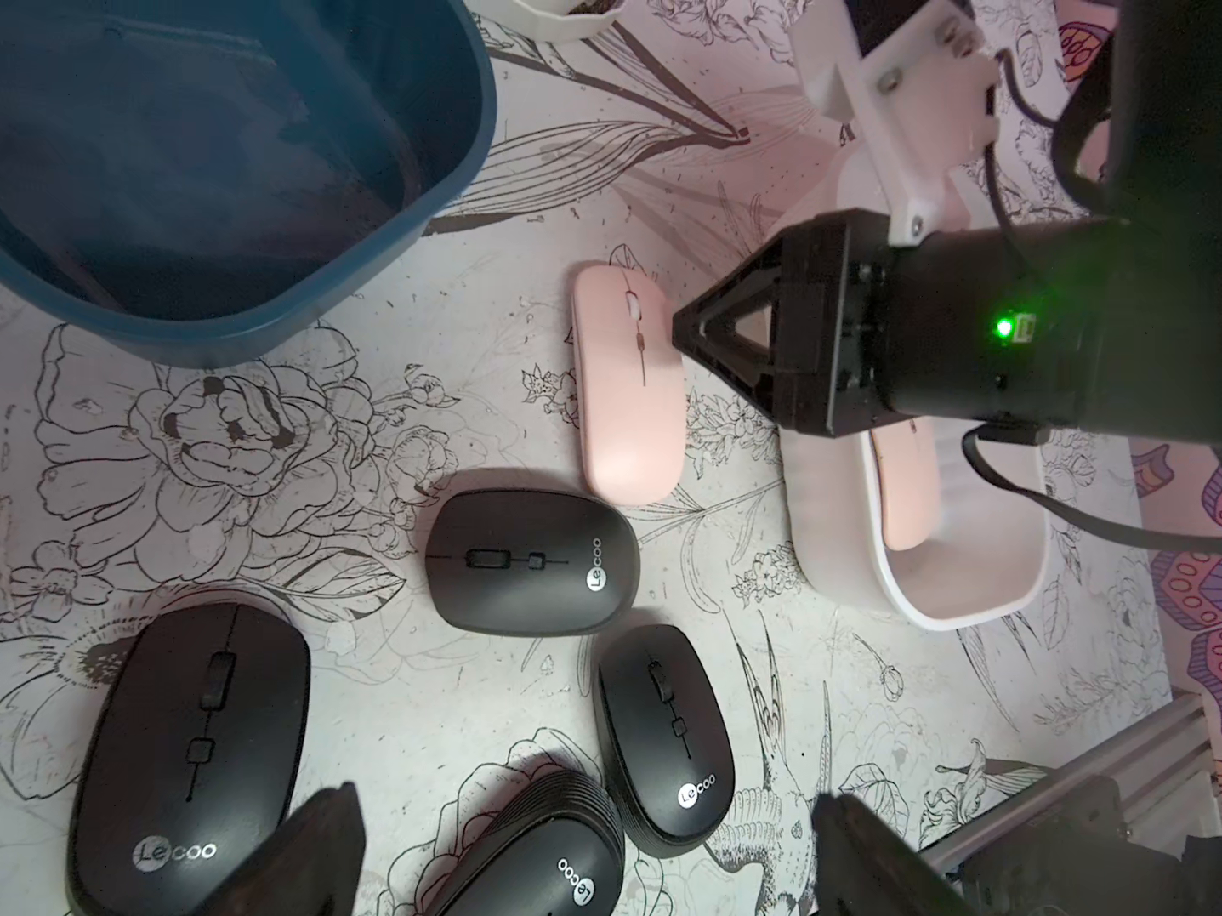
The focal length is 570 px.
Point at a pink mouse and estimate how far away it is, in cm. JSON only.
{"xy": [631, 373], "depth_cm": 27.7}
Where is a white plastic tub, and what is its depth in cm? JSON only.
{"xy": [971, 576], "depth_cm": 34.9}
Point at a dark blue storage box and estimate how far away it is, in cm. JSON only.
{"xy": [184, 164], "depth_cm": 21.4}
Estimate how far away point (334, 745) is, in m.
0.217
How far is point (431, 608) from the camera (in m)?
0.238
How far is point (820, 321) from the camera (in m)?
0.184
